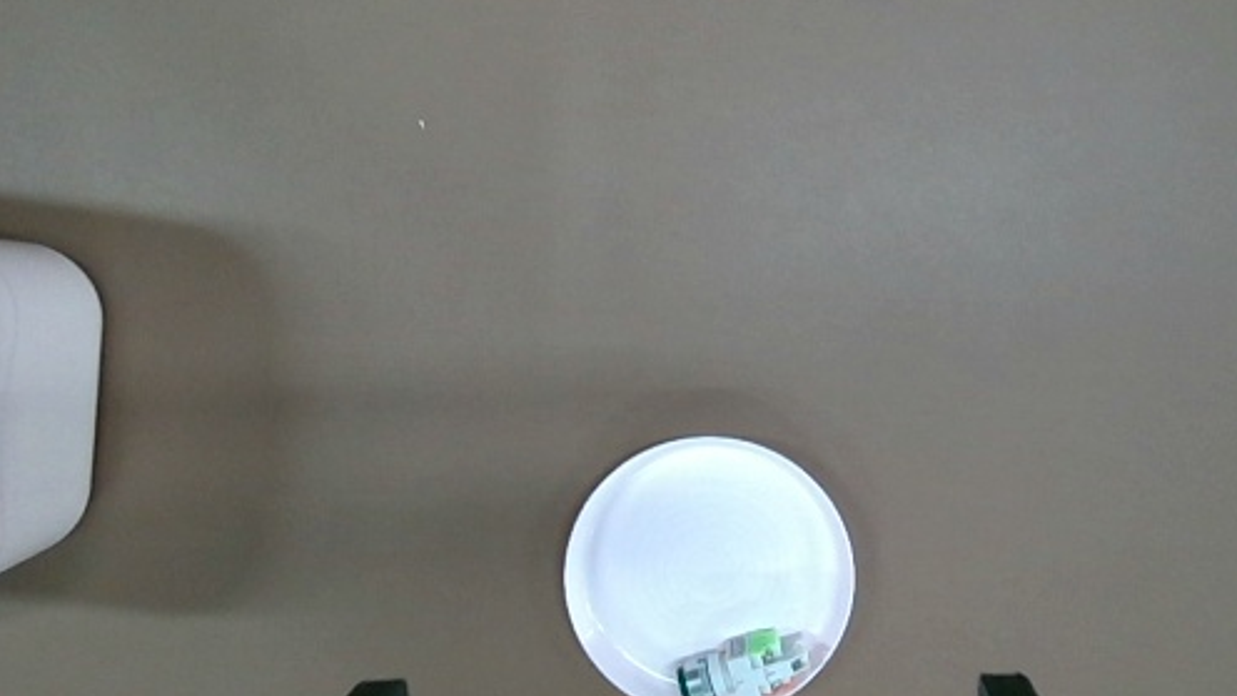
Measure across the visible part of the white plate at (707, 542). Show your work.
True span ~ 18.6 cm
Edge pixels: (564, 577), (854, 577)
Span in the image = 854 - 564 = 290 px
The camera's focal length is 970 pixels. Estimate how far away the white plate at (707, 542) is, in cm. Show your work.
Depth = focal length * true span / span in the image = 970 * 18.6 / 290 = 62.2 cm
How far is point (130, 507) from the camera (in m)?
0.62
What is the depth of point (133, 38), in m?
0.60
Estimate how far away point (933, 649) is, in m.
0.63
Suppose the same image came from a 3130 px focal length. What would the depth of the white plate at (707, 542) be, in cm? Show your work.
Depth = focal length * true span / span in the image = 3130 * 18.6 / 290 = 200.8 cm
